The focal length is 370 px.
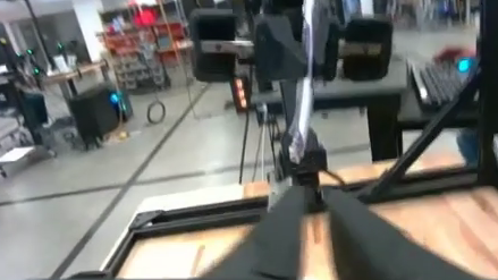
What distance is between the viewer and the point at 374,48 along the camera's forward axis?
33.3cm

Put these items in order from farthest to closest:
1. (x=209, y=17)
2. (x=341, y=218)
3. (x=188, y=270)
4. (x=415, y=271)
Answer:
(x=188, y=270) → (x=209, y=17) → (x=341, y=218) → (x=415, y=271)

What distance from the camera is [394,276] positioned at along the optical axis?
0.059 m

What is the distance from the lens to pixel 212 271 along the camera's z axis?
0.061 metres

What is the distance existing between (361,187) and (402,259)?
71.9 centimetres

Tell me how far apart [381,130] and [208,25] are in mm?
801

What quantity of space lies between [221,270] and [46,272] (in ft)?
8.909

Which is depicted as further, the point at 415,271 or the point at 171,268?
the point at 171,268

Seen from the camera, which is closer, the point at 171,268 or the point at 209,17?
the point at 209,17

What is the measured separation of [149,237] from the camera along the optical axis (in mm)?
753

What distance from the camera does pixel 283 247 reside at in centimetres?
6.9

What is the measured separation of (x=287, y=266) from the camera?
0.063 m

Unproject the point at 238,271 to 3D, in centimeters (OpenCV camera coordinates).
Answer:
(-0.2, 2.2, 6.1)

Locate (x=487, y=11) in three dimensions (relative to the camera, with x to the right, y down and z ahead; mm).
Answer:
(402, -217, 581)

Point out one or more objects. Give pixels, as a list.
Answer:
- slim pale toothbrush (304,102)

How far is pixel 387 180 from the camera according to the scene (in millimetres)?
700

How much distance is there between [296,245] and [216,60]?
272 millimetres

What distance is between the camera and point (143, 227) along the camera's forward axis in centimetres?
75.7
